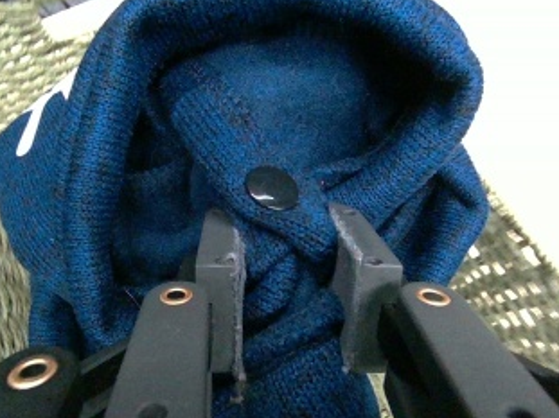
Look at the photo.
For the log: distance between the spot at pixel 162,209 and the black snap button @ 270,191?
3.0 cm.
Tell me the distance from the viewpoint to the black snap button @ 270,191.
9.0 cm.
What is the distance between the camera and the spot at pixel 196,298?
6.8 cm.
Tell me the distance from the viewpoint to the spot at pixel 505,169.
33.1 cm.
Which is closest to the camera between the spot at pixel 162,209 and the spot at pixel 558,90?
The spot at pixel 162,209.
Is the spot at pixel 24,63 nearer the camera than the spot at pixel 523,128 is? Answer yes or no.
Yes.
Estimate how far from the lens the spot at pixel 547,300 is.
19.3 cm.
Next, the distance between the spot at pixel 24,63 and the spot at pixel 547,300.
34.7 cm.
